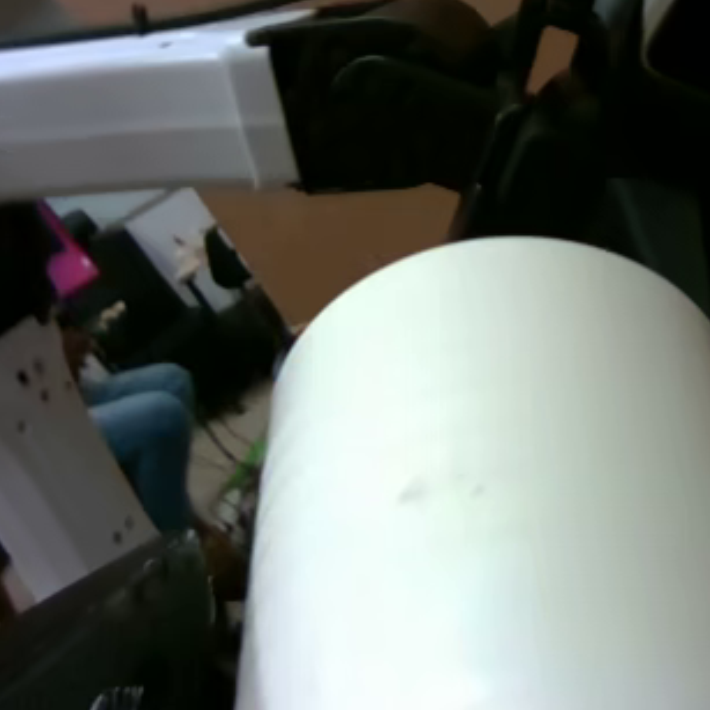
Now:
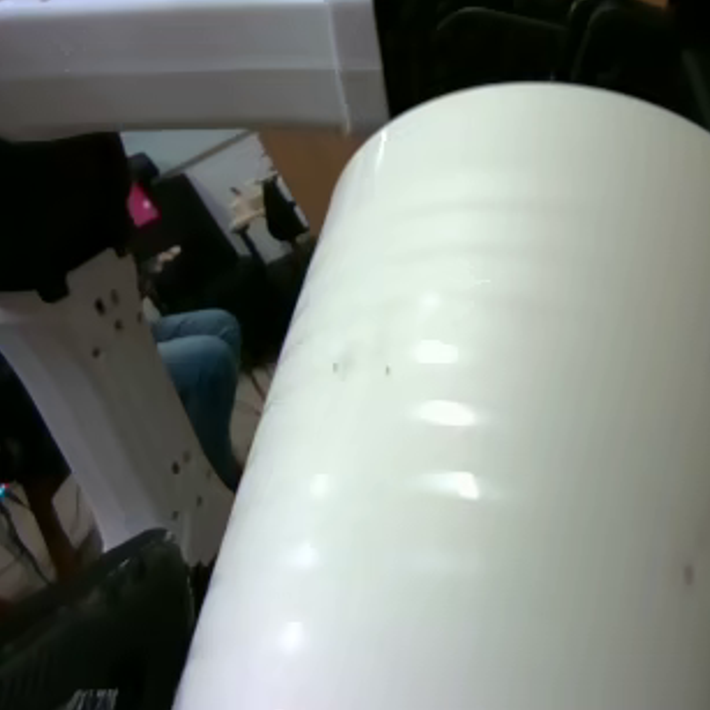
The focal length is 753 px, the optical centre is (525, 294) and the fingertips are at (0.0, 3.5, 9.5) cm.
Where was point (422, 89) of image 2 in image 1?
[327, 143]
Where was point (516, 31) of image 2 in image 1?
[419, 81]
